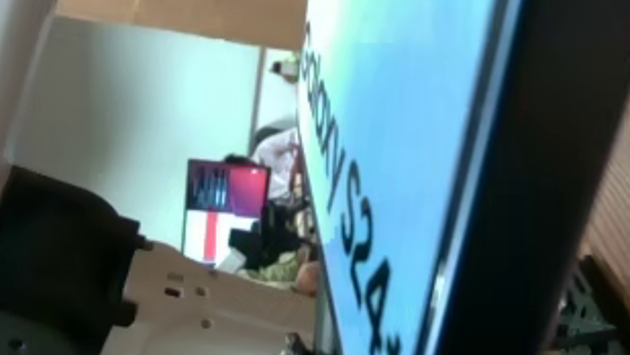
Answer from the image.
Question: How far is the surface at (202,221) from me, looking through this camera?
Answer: 2.95 metres

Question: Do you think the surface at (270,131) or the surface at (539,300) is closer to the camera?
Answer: The surface at (539,300)

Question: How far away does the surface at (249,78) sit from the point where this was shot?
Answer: 3.65 metres

